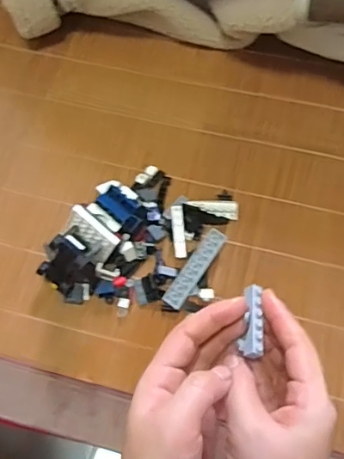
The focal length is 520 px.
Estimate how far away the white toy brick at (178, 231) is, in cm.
48.3
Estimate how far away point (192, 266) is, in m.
0.47
